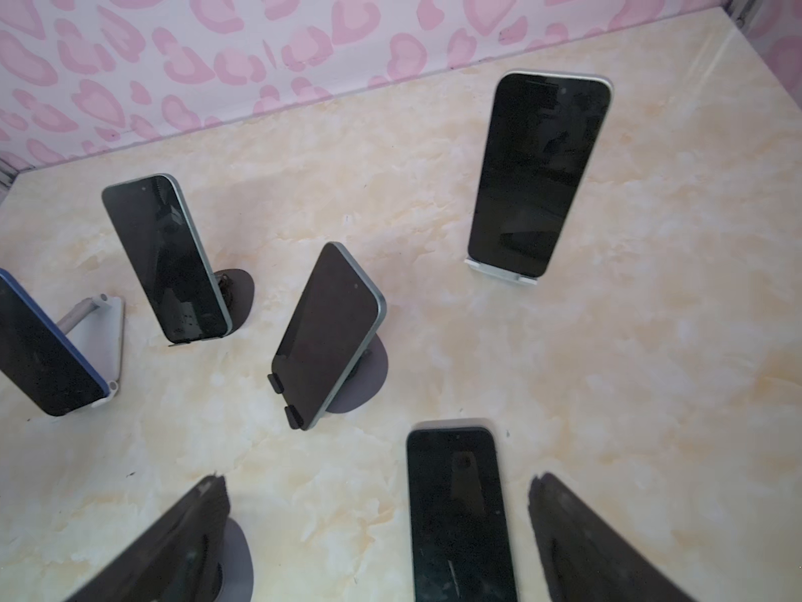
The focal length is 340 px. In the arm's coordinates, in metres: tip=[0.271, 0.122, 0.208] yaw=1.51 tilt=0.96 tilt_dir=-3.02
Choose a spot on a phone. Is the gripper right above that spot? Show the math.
Phone: pixel (459, 510)
Where the gripper would land: (432, 489)
Offset right in the picture: about 0.019 m
Offset up in the picture: about -0.013 m
Picture right, in the arm's axes = (cos(yaw), sin(yaw)) = (cos(1.51), sin(1.51)) = (0.061, 0.998)
Picture up, in the arm's axes = (-sin(yaw), cos(yaw)) = (-0.998, 0.061)
Move = offset right * picture right + offset up * picture up = 0.019 * (0.061, 0.998) + (-0.013) * (-0.998, 0.061) = (0.014, 0.018) m
New position = tip + move = (0.271, 0.122) + (0.014, 0.018) = (0.285, 0.140) m
Distance to move = sqrt(0.014^2 + 0.018^2) = 0.023 m
Lined up (within 0.02 m)? 0.023 >= 0.02, so no
